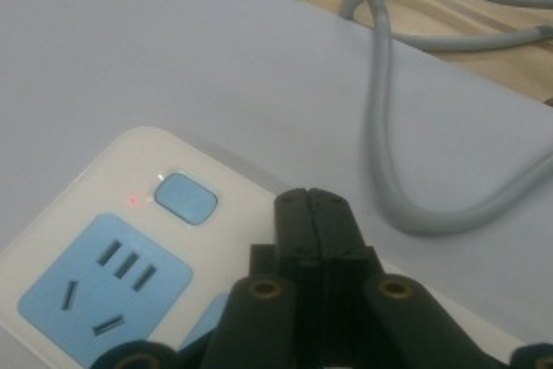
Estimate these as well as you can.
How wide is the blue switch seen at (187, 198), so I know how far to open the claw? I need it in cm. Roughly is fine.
1 cm
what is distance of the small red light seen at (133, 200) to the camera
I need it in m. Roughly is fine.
0.12 m
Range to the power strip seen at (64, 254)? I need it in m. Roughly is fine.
0.11 m
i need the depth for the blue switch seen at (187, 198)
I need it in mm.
119 mm
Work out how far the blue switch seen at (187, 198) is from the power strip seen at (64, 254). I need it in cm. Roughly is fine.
4 cm
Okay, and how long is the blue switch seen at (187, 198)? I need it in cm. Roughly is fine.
2 cm
